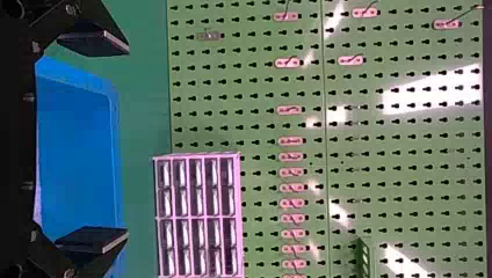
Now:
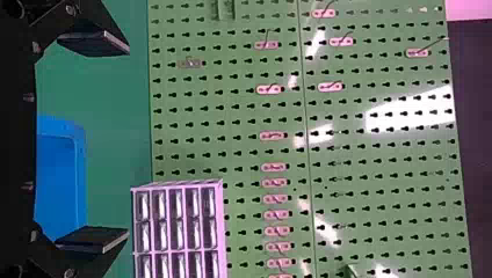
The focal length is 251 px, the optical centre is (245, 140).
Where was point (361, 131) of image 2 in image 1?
[381, 107]
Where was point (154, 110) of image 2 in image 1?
[173, 83]
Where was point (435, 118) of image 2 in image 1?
[460, 94]
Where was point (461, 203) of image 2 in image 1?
[481, 181]
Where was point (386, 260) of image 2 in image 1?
[400, 234]
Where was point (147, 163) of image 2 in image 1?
[167, 135]
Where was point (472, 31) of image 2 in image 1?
out of view
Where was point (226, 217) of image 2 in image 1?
[243, 188]
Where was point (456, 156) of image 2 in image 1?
[480, 134]
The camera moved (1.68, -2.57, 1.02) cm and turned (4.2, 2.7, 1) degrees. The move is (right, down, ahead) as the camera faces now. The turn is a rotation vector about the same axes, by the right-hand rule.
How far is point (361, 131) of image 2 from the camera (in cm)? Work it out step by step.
Match in image 1: (381, 107)
Lens distortion: small
Without the rotation = (381, 107) rotated by (-4.2, -2.7, -1) degrees = (365, 124)
Disparity in y = 124 - 131 = -7 px, too small to triangulate
Depth ~ 81.8 cm
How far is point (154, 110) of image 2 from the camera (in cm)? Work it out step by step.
Match in image 1: (173, 83)
Lens distortion: small
Without the rotation = (173, 83) rotated by (-4.2, -2.7, -1) degrees = (160, 103)
Disparity in y = 103 - 110 = -7 px, too small to triangulate
Depth ~ 79.8 cm
